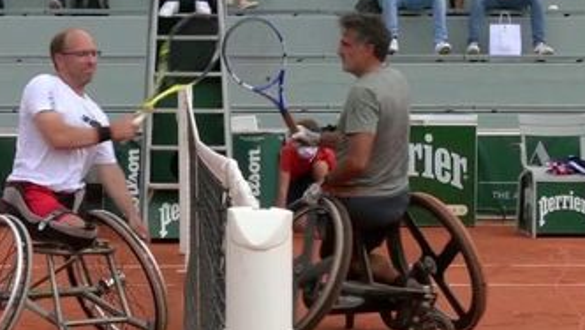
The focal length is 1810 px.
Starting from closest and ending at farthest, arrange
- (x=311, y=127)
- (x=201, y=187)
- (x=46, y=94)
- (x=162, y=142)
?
(x=201, y=187) < (x=46, y=94) < (x=311, y=127) < (x=162, y=142)

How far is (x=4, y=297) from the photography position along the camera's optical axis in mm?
8834

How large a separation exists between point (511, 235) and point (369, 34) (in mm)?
6439

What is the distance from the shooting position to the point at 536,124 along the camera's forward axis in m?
17.0

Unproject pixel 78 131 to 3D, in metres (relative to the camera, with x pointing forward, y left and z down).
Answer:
(9.04, 1.07, -0.17)

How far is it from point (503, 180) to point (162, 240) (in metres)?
3.65

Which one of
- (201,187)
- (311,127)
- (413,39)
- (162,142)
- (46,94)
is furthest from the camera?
(413,39)

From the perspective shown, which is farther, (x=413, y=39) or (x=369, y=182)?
(x=413, y=39)

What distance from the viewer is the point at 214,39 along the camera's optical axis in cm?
1691

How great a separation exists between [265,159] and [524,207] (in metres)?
2.36

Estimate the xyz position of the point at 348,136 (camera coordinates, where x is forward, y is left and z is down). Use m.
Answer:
(9.78, -0.30, -0.15)

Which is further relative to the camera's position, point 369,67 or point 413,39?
point 413,39

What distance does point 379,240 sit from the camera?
10.0m

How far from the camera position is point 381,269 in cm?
1002

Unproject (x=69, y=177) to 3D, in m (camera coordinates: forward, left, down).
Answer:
(9.25, 1.14, 0.06)

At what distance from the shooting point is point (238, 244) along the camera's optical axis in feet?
13.7

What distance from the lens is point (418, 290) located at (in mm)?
9955

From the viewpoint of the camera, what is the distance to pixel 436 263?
10068mm

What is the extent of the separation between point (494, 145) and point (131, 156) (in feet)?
11.4

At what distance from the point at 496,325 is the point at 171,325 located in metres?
1.94

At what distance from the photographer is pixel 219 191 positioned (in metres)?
6.13

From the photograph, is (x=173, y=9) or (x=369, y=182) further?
(x=173, y=9)

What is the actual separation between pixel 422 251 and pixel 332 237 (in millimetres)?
681
